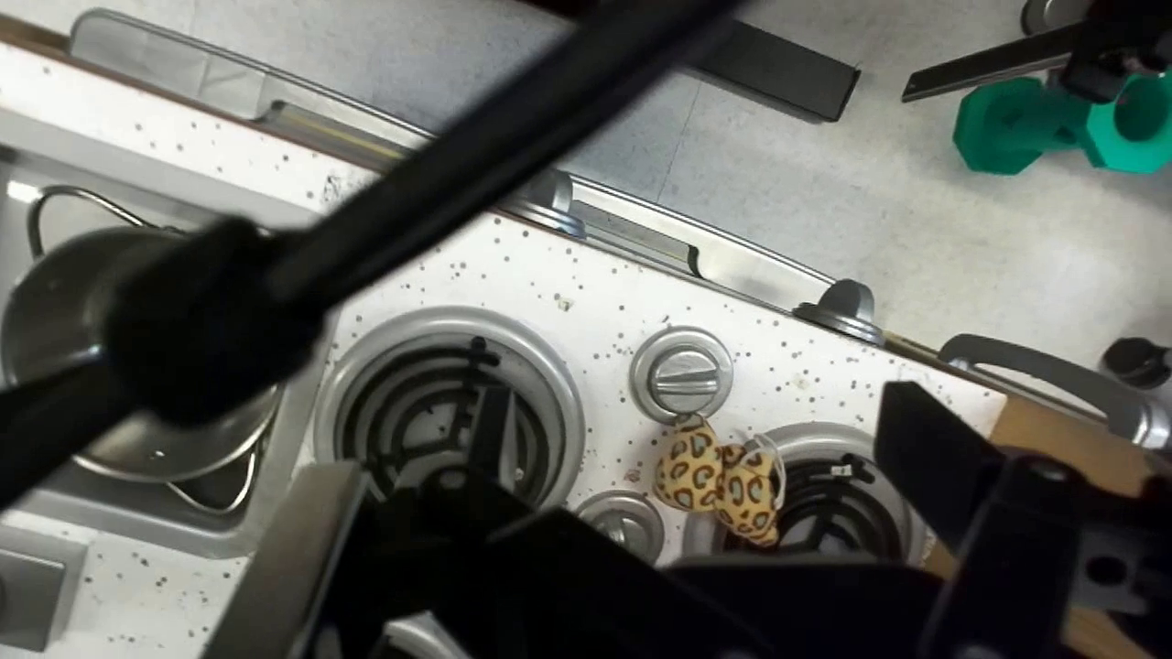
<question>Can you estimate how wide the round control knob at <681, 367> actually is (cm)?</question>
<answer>5.4 cm</answer>
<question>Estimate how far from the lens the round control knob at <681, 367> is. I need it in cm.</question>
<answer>34.8 cm</answer>
